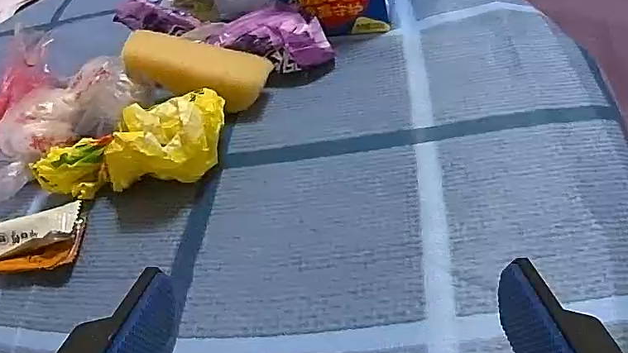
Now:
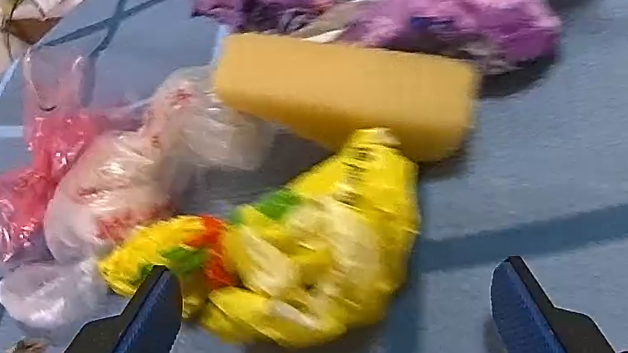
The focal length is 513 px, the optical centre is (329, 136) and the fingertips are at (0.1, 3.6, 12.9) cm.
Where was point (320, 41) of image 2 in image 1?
[188, 40]
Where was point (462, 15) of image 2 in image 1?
[272, 35]
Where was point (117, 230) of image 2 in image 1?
[43, 144]
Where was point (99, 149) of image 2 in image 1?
[40, 94]
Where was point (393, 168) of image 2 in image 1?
[215, 98]
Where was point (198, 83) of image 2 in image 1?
[113, 66]
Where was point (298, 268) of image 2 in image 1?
[162, 129]
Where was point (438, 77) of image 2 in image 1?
[249, 63]
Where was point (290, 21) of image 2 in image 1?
[173, 32]
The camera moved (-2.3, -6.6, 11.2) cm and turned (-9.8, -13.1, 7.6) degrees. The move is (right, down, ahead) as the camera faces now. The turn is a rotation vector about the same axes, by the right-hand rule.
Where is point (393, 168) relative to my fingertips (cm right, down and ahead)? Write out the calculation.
Same point in image 1: (215, 98)
Lens distortion: small
Without the rotation = (215, 98) rotated by (9.8, 13.1, -7.6) degrees = (323, 18)
Parallax in y = 18 - 168 = -150 px
Pixels from centre = 18 - 136 = -118 px
Depth = (focal length * move down - pixels from centre * move ahead) / parallax = (513 * (-6.6) - (-118) * 11.2) / (-150) = (-3385.8 - (-1321.6)) / (-150) = -2064.2 / (-150) = 13.8 cm
Right of the camera = (x - centre x) * depth / focal length = (393 - 329) * 13.8 / 513 = 1.7 cm
Down from the camera = (y - centre y) * depth / focal length = (168 - 136) * 13.8 / 513 = 0.9 cm
Offset = (right, down, depth) - fingertips = (1.7, 0.9, 13.8) - (0.1, 3.6, 12.9) = (1.6, -2.7, 0.9) cm
Is that point where the fingertips would close? no
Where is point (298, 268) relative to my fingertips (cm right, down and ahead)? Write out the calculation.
Same point in image 1: (162, 129)
Lens distortion: small
Without the rotation = (162, 129) rotated by (9.8, 13.1, -7.6) degrees = (278, 56)
Parallax in y = 56 - 268 = -212 px
Pixels from centre = 56 - 136 = -80 px
Depth = (focal length * move down - pixels from centre * move ahead) / parallax = (513 * (-6.6) - (-80) * 11.2) / (-212) = (-3385.8 - (-896)) / (-212) = -2489.8 / (-212) = 11.7 cm
Right of the camera = (x - centre x) * depth / focal length = (298 - 329) * 11.7 / 513 = -0.7 cm
Down from the camera = (y - centre y) * depth / focal length = (268 - 136) * 11.7 / 513 = 3.0 cm
Offset = (right, down, depth) - fingertips = (-0.7, 3.0, 11.7) - (0.1, 3.6, 12.9) = (-0.8, -0.6, -1.2) cm
Is that point where the fingertips would close? yes
